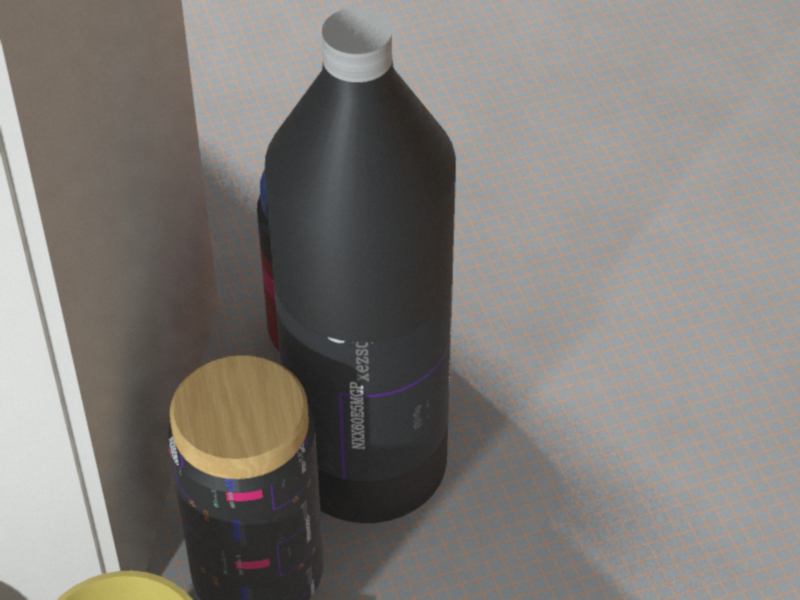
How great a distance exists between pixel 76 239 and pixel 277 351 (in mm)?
309

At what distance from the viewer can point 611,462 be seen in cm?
99.4

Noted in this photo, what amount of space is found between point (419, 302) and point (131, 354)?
0.471ft

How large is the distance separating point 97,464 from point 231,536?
0.257 ft

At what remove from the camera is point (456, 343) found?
3.443ft

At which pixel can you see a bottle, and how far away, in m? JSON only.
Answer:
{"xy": [366, 272], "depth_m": 0.812}

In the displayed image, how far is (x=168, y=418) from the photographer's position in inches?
37.96

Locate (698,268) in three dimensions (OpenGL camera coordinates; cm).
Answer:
(18.2, 1.9, -108.7)

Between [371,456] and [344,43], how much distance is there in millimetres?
252

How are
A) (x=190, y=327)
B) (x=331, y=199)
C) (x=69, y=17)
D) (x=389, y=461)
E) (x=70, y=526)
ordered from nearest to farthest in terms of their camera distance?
(x=69, y=17) < (x=331, y=199) < (x=70, y=526) < (x=389, y=461) < (x=190, y=327)

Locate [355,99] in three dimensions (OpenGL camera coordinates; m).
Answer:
(-0.019, 0.086, -0.769)

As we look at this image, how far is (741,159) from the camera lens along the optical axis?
1.148m

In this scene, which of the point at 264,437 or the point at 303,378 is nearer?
the point at 264,437

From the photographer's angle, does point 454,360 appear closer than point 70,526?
No

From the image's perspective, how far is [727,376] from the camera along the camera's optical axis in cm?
103.3

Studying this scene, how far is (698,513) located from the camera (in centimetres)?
97.2

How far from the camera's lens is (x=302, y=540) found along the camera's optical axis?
885 mm

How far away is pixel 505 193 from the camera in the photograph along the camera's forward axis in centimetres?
112.9
